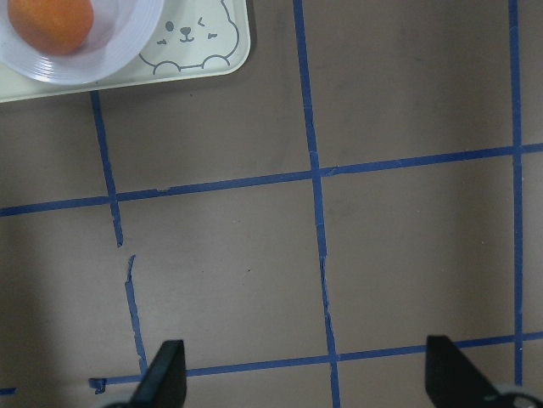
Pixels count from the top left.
Report the distance the orange lies ahead of the fingertips along the gripper's heading.
(A) 16.5 cm (B) 25.0 cm (C) 10.9 cm (D) 7.2 cm
B
What's the left-right and up-down distance between where the gripper is pointing and the orange?
(A) right 23.2 cm / down 21.1 cm (B) right 23.2 cm / up 21.1 cm (C) left 23.2 cm / down 21.1 cm (D) left 23.2 cm / up 21.1 cm
D
